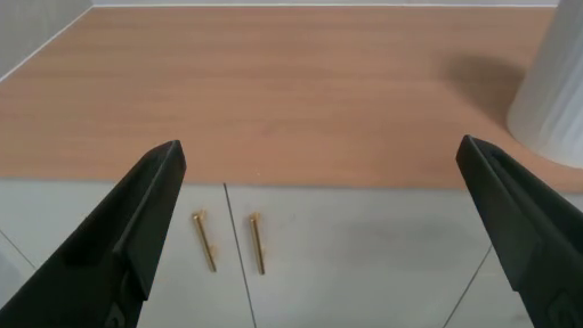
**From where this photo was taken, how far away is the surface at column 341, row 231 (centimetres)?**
~56.2 cm.

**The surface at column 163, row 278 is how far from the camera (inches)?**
~28.3 in.

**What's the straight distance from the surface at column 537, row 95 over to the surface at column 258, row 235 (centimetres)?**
~41.4 cm.

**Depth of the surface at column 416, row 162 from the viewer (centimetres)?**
~48.5 cm.

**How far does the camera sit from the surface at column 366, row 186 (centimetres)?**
~46.6 cm.

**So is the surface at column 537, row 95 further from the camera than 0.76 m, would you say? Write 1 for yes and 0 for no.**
0

